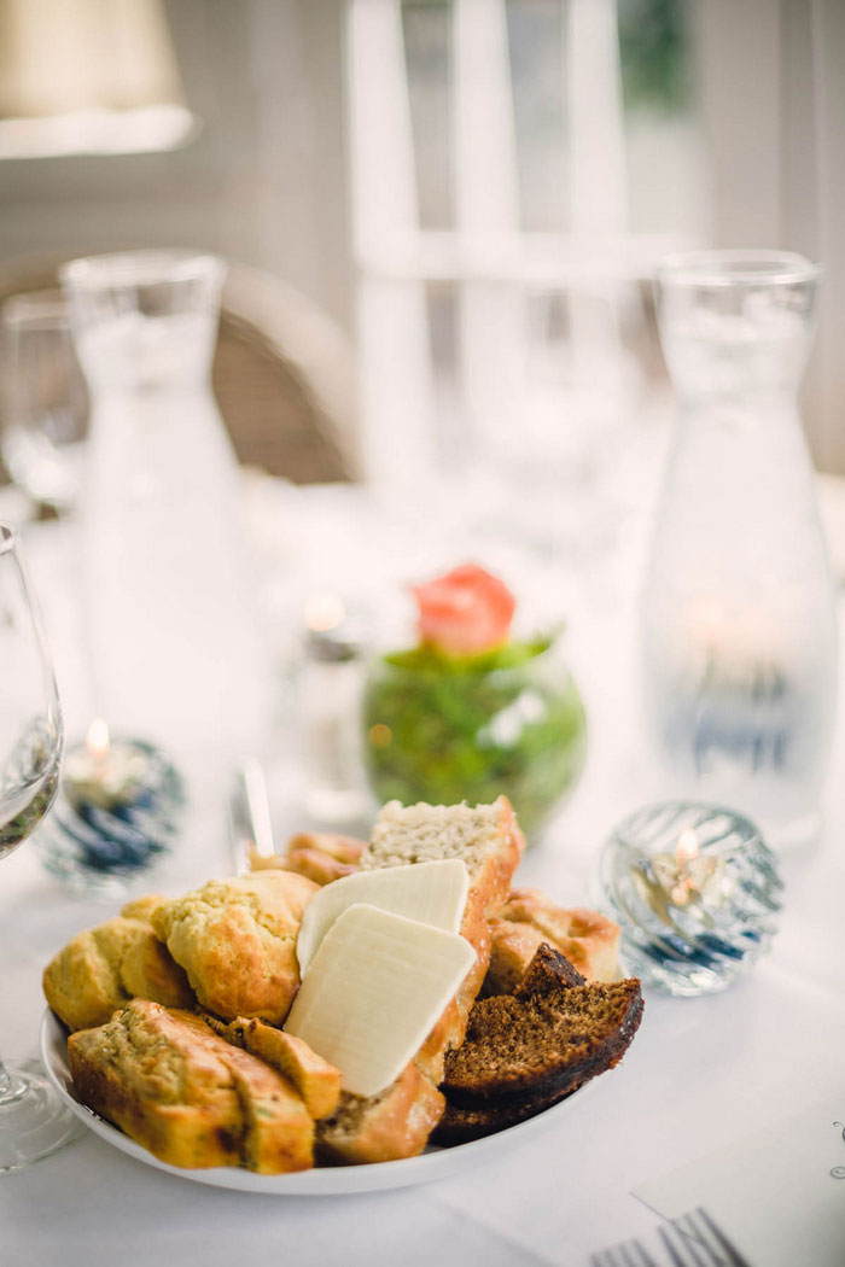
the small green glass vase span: 10 cm
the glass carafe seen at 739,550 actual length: 25 cm
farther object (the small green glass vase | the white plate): the small green glass vase
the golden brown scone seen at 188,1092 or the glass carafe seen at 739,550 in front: the golden brown scone
